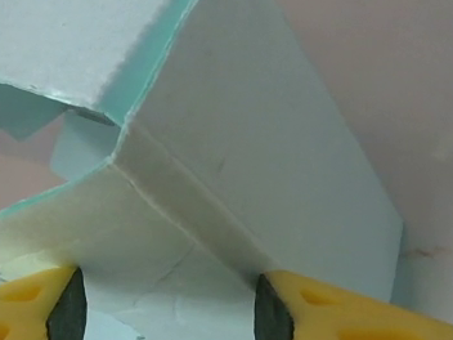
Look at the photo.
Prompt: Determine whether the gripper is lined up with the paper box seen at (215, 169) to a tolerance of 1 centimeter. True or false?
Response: false

